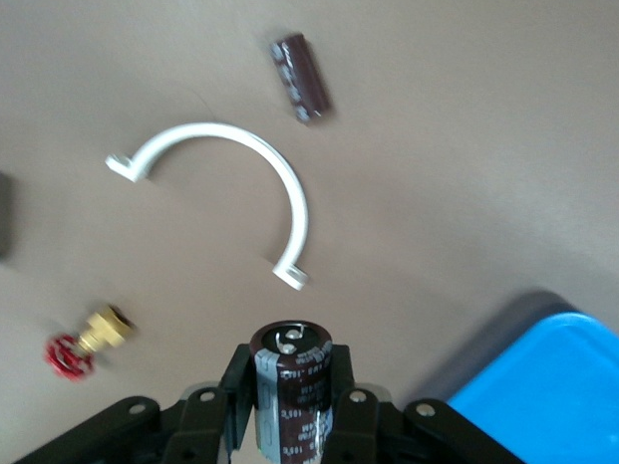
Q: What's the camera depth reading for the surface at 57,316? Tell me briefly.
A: It's about 41.2 cm away.
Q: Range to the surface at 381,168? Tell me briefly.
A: Roughly 33.9 cm.
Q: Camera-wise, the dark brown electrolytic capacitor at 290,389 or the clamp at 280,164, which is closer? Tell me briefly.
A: The dark brown electrolytic capacitor is closer to the camera.
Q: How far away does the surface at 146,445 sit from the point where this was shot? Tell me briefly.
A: Maybe 10.5 cm.
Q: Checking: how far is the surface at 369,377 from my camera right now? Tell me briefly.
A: 40.8 cm or so.
